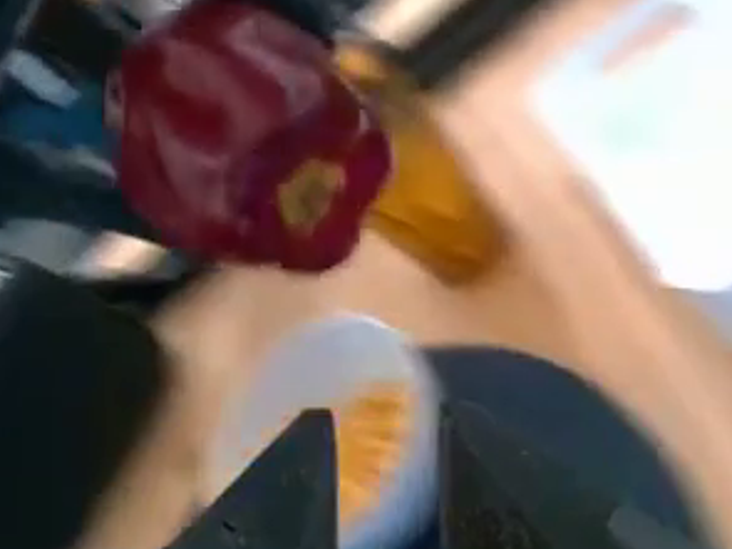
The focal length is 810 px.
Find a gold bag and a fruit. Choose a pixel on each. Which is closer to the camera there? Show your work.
Gold bag: at (425, 185), depth ≈ 47.0 cm
Fruit: at (244, 135), depth ≈ 18.7 cm
Compare the depths: 18.7 < 47.0
Answer: fruit
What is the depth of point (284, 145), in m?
0.188
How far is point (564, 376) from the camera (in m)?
0.447
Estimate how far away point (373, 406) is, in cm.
48.9
